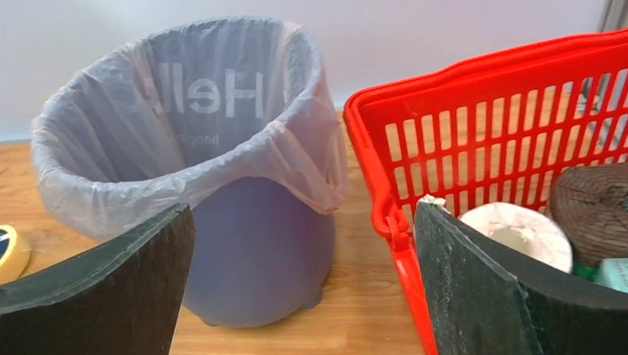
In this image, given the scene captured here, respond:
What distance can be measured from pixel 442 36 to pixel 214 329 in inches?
21.15

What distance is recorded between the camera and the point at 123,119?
0.425 meters

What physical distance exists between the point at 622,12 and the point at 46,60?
92.5 cm

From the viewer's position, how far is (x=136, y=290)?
0.336ft

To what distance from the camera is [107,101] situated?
41.4cm

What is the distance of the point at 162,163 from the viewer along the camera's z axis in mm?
459

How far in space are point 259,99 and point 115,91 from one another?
14.7 centimetres

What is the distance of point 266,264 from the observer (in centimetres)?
38.0

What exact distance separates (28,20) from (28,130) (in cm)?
26.4

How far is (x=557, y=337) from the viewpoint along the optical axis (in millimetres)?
68

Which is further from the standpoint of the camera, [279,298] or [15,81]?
[15,81]

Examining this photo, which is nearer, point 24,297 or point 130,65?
point 24,297

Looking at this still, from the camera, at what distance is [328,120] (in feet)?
1.097

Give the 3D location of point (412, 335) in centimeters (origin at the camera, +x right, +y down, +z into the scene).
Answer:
(10.2, 16.4, 45.4)

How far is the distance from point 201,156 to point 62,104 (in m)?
0.159

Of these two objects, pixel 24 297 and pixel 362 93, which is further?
pixel 362 93

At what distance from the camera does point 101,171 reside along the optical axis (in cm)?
39.5

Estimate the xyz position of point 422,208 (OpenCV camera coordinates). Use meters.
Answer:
(0.037, 0.010, 0.147)

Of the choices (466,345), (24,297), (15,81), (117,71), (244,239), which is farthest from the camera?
(15,81)

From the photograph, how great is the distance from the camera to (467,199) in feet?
1.465

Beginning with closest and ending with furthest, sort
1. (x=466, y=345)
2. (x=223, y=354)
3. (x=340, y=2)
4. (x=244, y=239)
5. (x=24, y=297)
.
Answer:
(x=24, y=297) < (x=466, y=345) < (x=244, y=239) < (x=223, y=354) < (x=340, y=2)

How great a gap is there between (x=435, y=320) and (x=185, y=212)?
8.7 cm

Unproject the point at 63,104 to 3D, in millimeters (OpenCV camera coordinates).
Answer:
(-225, -66, 378)
